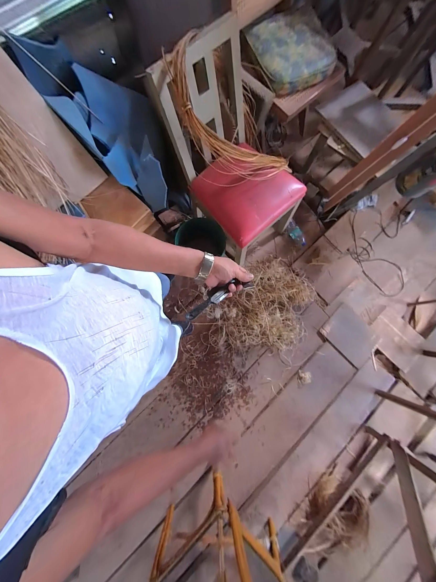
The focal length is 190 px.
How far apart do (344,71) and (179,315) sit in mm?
1704

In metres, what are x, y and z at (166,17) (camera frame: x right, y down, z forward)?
(-0.249, -1.322, 0.944)

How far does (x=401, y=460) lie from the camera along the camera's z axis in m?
1.033

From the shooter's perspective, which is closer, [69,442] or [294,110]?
[69,442]

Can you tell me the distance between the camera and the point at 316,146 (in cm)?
136.8

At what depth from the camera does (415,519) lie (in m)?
0.859

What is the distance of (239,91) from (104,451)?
2054 millimetres

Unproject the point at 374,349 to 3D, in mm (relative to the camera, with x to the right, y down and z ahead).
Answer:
(1078, 403, 1340)

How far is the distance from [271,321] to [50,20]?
1.725 meters

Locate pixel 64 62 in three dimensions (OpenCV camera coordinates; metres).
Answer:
(-0.676, -1.004, 0.857)

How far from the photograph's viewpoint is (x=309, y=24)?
1025mm

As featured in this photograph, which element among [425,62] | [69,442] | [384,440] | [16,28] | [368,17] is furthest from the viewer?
[368,17]

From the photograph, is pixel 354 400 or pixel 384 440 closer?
pixel 384 440

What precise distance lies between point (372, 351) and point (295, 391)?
1.984 ft

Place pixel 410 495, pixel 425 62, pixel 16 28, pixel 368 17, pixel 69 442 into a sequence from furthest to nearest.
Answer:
pixel 368 17 → pixel 425 62 → pixel 410 495 → pixel 16 28 → pixel 69 442

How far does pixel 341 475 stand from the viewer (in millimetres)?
1176

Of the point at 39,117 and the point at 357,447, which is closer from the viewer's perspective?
the point at 39,117

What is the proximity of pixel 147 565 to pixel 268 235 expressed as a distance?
214.5 centimetres

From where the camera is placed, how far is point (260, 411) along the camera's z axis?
1266 millimetres

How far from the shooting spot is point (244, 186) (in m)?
0.987

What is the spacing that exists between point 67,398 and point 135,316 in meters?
0.163

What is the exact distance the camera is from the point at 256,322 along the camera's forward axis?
1.304m

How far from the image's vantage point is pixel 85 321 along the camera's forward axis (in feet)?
0.907
